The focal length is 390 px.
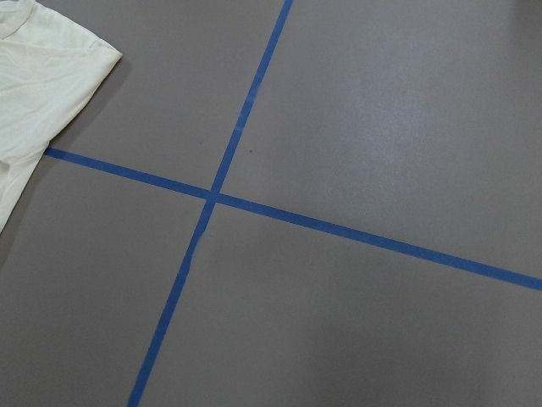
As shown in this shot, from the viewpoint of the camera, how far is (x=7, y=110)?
437 millimetres

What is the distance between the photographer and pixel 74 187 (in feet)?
1.315

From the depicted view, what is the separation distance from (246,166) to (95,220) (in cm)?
15.8

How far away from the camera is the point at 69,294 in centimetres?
36.4

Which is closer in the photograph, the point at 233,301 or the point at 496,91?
the point at 233,301

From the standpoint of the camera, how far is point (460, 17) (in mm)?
437

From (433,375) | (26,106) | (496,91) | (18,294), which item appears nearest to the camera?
(433,375)

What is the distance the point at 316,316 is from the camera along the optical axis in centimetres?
34.2

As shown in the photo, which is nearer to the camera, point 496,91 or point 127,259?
point 127,259

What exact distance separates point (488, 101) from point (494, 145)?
0.050 metres

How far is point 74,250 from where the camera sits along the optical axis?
1.240ft

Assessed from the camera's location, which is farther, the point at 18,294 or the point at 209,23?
the point at 209,23

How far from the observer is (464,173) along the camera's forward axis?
37.6 cm

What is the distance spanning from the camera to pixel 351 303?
344 mm

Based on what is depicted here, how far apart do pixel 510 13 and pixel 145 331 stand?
1.657ft

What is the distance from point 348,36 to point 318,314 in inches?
11.94

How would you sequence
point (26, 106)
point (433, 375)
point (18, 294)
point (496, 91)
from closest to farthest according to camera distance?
point (433, 375) < point (18, 294) < point (496, 91) < point (26, 106)

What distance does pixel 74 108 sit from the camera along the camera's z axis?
0.426 metres

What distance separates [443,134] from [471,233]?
0.337 feet

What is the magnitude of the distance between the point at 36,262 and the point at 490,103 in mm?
477

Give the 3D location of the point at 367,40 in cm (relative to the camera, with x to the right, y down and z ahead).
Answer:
(10.6, -18.0, 43.6)

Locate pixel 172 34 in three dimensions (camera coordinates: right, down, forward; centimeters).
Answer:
(-11.7, -19.6, 45.8)

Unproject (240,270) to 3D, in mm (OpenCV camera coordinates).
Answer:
(-29, 62, 360)
